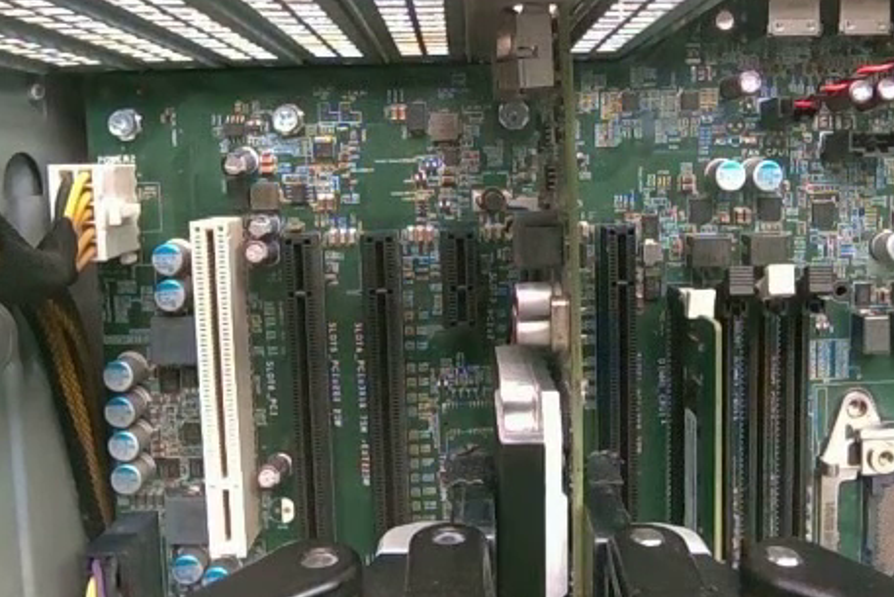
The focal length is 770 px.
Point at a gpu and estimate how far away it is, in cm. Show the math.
Location: (529, 457)
Edges: (497, 515), (567, 514)
Apparent size = sqrt((567 - 497)**2 + (515 - 514)**2) = 70 px
Actual size ~ 1.2 cm
Depth = focal length * actual size / apparent size = 770 * 1.2 / 70 = 13.2 cm
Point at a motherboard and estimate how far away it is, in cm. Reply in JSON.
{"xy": [380, 171], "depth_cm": 20.2}
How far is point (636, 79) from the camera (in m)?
0.20
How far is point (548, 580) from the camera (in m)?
0.13
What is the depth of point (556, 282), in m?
0.14
